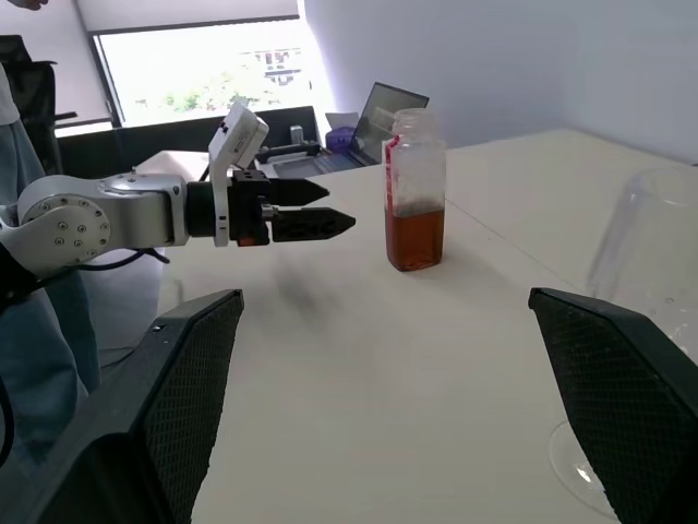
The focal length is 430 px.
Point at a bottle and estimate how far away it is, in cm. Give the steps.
Pixel: (416, 155)
Endpoints: (415, 109), (415, 270)
Apparent span = 270 − 109 = 161 px
Physical span ≈ 15.7 cm
Depth = focal length × physical span ÷ apparent span = 430 × 15.7 ÷ 161 = 41.9 cm
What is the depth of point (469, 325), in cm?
36.4
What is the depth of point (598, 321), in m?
0.08
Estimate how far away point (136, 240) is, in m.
0.34
